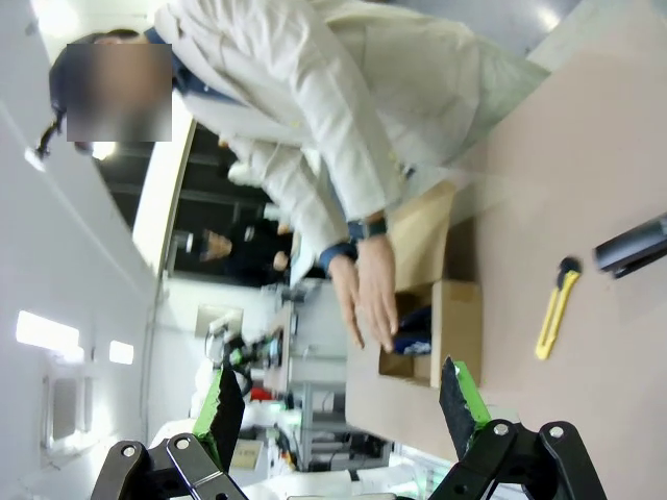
**Say which is nearer to the lens: the box located at x=456, y=329 or point x=141, y=363.**
box located at x=456, y=329

**Give me the difference in range between point x=244, y=176 and point x=56, y=430, the first being farther. [metres] Just the number.**
3.17

**Between point x=123, y=291 and point x=628, y=411, what's closest to the camera?**
point x=628, y=411

**is point x=610, y=55 more distant from the lens than point x=155, y=372
(Y/N)**
N.

**What is the distance between point x=628, y=411 and the box located at x=456, y=329, measured point to point, in metres? Just the number.**
0.32

